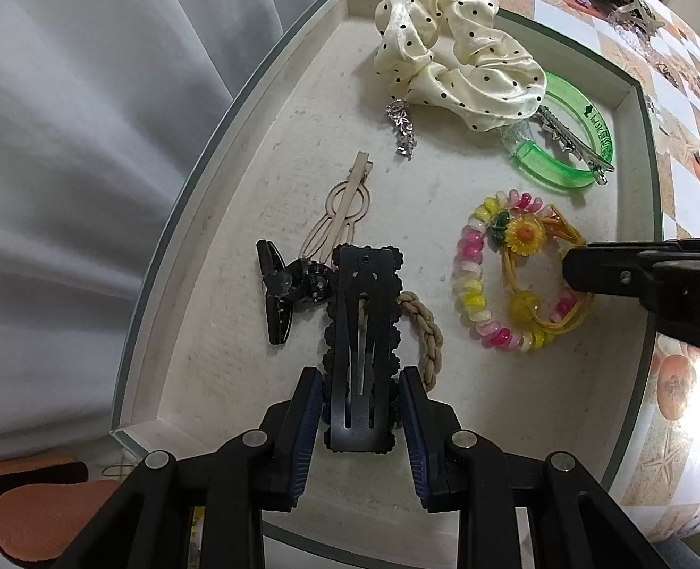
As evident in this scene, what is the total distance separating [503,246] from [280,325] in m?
0.10

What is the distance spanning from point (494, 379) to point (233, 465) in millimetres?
110

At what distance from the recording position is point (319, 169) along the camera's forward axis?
0.499 feet

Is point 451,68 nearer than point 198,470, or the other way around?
point 198,470

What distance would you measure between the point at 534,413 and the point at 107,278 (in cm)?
48.7

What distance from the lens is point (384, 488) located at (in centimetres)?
12.5

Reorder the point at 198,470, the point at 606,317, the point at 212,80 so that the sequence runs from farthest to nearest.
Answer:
the point at 212,80
the point at 606,317
the point at 198,470

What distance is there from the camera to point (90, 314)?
369mm

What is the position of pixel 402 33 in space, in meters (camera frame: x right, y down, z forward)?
(0.023, -0.113, 0.115)

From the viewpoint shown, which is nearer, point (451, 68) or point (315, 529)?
point (315, 529)

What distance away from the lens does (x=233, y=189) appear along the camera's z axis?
0.15 m

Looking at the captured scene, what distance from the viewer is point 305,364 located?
5.40 inches

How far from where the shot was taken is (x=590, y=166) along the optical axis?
0.12 meters

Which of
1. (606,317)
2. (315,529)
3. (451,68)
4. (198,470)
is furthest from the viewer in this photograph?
(451,68)

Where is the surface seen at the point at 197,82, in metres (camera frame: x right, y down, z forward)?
(-0.213, -0.282, 0.359)

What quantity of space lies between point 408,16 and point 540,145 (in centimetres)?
9.7

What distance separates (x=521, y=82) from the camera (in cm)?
12.3

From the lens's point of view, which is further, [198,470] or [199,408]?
[199,408]

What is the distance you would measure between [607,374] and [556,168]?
4.09 inches

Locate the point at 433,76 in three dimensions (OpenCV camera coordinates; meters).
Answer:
(0.039, -0.100, 0.131)

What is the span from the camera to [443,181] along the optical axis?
5.73 inches

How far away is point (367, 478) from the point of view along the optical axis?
0.13m

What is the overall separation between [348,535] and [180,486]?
0.08 meters
